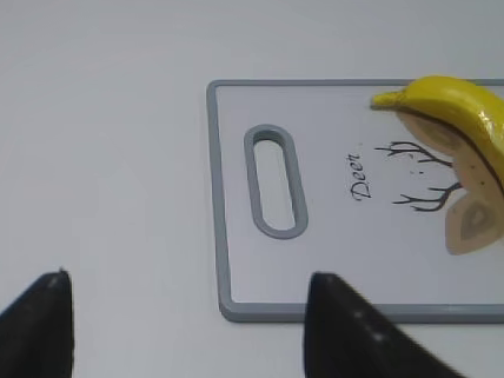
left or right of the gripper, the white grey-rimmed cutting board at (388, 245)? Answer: right
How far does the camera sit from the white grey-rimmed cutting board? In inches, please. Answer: 16.0
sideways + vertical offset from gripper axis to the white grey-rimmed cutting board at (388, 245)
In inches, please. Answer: 5.7 right, 4.9 down
